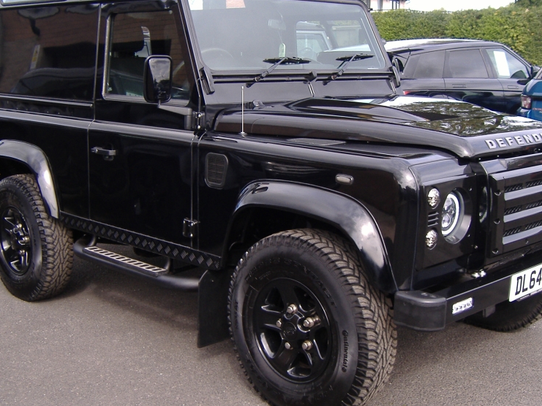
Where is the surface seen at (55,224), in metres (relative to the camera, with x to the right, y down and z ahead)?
(-1.44, 0.14, 4.55)

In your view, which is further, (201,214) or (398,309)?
(201,214)

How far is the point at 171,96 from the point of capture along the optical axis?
3728 mm

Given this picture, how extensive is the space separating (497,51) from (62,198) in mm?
7348

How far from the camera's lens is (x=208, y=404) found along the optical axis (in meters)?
3.38

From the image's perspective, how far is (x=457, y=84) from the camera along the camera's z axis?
9.23 m

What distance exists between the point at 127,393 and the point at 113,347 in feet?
1.98

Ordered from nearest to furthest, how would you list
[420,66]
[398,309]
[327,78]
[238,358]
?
[398,309]
[238,358]
[327,78]
[420,66]

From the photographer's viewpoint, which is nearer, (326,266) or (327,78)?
(326,266)

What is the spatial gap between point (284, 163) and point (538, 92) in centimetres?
467

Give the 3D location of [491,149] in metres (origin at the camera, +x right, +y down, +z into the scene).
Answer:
(0.99, -0.24, 3.01)

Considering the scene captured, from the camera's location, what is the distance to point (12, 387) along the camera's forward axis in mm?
3579

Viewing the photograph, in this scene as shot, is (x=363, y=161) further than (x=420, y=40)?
No

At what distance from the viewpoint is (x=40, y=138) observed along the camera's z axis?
4.54 m

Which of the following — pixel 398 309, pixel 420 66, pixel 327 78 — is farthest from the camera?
pixel 420 66

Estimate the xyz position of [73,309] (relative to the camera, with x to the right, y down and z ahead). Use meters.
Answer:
(-1.36, 0.74, 4.69)

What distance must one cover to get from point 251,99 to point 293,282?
1.17m

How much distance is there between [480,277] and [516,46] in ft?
60.9

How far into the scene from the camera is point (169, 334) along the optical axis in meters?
4.22

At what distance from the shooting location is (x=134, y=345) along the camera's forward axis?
408 cm

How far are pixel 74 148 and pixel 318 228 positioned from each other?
1864mm

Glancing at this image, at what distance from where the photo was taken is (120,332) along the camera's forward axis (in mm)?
4281

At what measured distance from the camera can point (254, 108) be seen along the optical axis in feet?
12.0
